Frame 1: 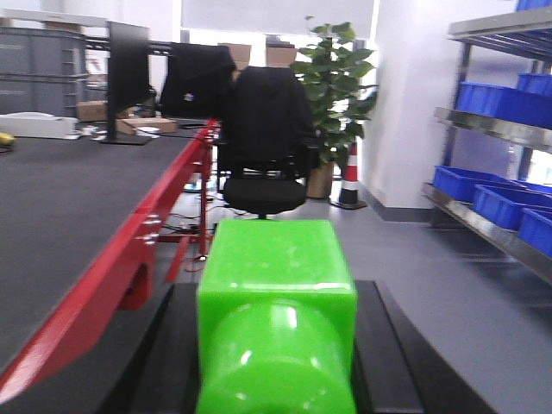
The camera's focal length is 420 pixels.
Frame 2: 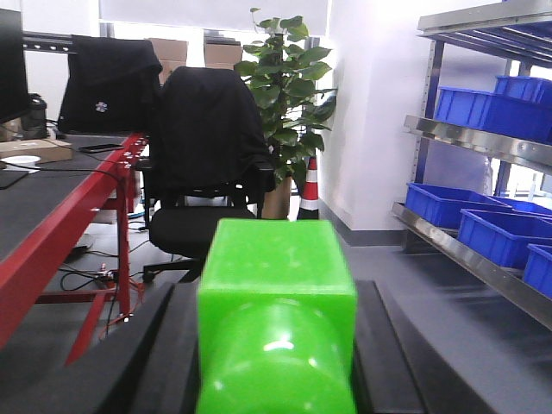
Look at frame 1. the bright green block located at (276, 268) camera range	0.09 m
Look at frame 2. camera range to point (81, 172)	1.32 m
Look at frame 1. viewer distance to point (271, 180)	3.10 m
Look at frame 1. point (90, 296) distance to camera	0.63 m
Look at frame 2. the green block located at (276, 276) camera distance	0.09 m
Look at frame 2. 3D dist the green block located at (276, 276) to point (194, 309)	0.02 m
